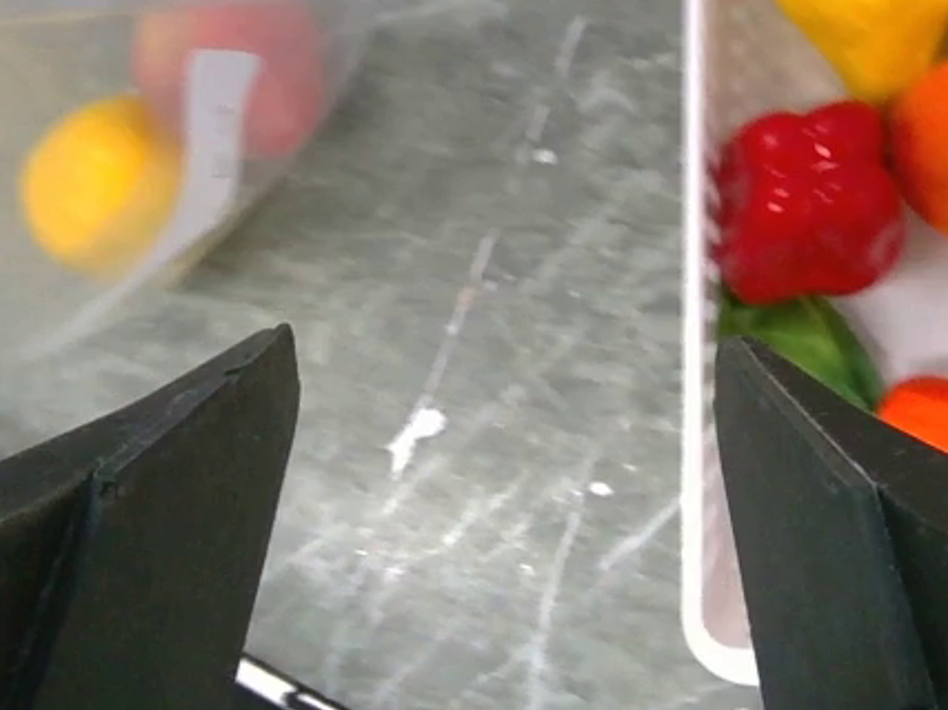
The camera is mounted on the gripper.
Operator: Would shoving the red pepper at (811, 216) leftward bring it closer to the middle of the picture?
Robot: yes
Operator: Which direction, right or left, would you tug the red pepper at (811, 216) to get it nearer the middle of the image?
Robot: left
